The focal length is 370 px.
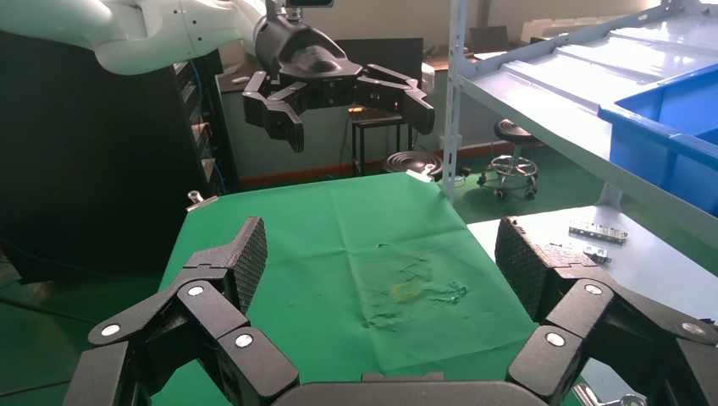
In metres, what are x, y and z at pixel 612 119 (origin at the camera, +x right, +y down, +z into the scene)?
(0.243, -0.085, 0.354)

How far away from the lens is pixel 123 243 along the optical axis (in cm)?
178.0

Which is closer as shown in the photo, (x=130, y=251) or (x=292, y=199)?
(x=292, y=199)

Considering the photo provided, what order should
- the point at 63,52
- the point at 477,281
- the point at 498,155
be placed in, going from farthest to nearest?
1. the point at 498,155
2. the point at 63,52
3. the point at 477,281

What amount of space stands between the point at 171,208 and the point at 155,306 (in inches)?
73.54

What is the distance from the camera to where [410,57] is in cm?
190.5

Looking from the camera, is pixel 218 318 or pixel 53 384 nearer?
pixel 218 318

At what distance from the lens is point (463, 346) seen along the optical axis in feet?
1.669

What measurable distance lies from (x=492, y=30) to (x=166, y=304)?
8.215ft

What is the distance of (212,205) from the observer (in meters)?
0.846

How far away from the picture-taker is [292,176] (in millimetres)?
2553

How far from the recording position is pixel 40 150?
1495mm

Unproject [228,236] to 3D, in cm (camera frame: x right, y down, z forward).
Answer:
(-27.0, 5.9, 74.6)

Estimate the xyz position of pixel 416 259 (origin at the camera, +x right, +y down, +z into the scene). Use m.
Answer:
(0.098, 0.093, 0.661)

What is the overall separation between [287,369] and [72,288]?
229.0 centimetres

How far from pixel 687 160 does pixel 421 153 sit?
1.730 m

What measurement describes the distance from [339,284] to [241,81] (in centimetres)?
188.6

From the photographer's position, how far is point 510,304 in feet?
1.856

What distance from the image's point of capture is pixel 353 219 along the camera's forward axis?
2.538 feet

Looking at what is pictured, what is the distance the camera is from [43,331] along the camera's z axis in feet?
5.275

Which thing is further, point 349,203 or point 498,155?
point 498,155

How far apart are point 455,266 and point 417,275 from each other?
2.82 inches

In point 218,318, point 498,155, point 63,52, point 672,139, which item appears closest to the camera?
point 218,318
